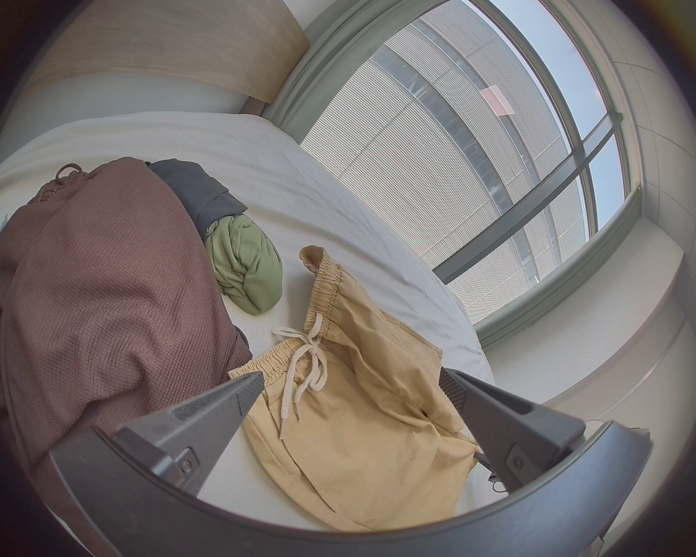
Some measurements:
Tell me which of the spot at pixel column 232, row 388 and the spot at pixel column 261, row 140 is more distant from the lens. the spot at pixel column 261, row 140
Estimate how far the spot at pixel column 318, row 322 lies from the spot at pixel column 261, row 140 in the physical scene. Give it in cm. ~69.3 cm
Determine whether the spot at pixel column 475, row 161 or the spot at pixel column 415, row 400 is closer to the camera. the spot at pixel column 415, row 400
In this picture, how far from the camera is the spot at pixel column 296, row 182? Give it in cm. ~52.0 cm
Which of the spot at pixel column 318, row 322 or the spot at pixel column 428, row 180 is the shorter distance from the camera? the spot at pixel column 318, row 322
